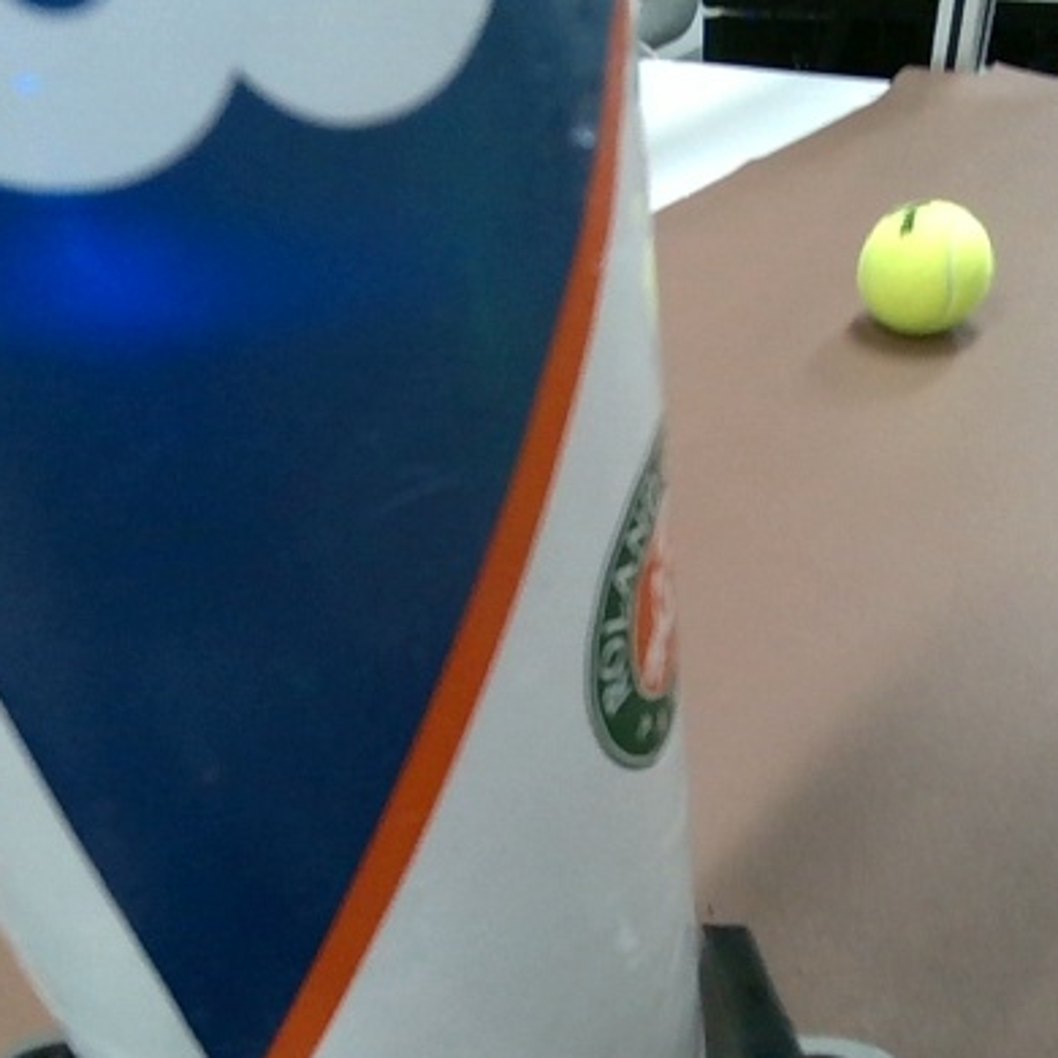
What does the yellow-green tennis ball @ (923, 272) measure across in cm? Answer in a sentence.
A gripper closing on the yellow-green tennis ball @ (923, 272) needs an opening of about 6.8 centimeters.
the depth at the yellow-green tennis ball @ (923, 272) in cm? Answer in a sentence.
The distance between the lens and the yellow-green tennis ball @ (923, 272) is 54.8 centimeters.
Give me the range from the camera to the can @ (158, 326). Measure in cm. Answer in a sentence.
From where the picture was taken, the can @ (158, 326) is about 6.4 centimeters away.
